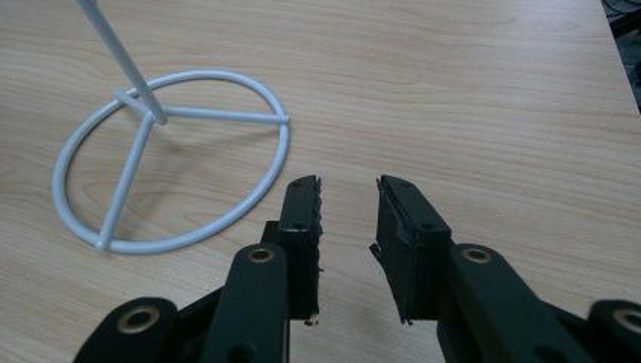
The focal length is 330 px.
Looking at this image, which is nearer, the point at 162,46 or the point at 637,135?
the point at 637,135

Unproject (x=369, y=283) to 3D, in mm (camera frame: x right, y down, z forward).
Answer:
(22, 43, 141)

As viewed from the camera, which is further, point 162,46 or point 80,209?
point 162,46

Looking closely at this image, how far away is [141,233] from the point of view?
0.163 metres

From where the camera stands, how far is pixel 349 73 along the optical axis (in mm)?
223

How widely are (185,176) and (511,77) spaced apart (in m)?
0.210

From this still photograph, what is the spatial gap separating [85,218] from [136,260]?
4.4cm

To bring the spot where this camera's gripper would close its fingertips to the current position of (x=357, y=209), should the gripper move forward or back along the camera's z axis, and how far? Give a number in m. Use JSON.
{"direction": "forward", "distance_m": 0.050}

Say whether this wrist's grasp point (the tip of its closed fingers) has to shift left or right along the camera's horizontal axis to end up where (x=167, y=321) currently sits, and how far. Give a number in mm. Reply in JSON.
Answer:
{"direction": "left", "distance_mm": 35}

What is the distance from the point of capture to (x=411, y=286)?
0.077 meters

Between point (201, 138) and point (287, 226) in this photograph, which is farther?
point (201, 138)

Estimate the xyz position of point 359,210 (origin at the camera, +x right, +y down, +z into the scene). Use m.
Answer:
(0.020, 0.014, 0.162)

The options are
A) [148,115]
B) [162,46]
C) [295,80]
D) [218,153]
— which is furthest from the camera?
[162,46]

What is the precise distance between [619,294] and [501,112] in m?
0.106

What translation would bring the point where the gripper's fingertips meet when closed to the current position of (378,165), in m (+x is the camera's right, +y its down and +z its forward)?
(0.023, -0.017, 0.064)

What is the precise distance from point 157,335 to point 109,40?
0.124 metres

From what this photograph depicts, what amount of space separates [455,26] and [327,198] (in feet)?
0.589

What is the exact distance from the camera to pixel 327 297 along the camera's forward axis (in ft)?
0.456

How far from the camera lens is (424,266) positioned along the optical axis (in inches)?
2.94

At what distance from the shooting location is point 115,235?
16.3 cm

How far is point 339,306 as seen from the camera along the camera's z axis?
5.37 inches

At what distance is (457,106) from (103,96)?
23.7 centimetres

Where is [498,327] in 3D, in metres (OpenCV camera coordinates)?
(0.028, 0.022, 0.050)

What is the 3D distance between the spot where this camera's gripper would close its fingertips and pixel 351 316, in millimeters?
52

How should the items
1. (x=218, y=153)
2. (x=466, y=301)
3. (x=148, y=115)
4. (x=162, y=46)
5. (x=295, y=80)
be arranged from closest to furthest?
1. (x=466, y=301)
2. (x=148, y=115)
3. (x=218, y=153)
4. (x=295, y=80)
5. (x=162, y=46)

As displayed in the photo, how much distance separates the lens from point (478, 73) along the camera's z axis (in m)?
0.214

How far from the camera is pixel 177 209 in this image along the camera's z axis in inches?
6.67
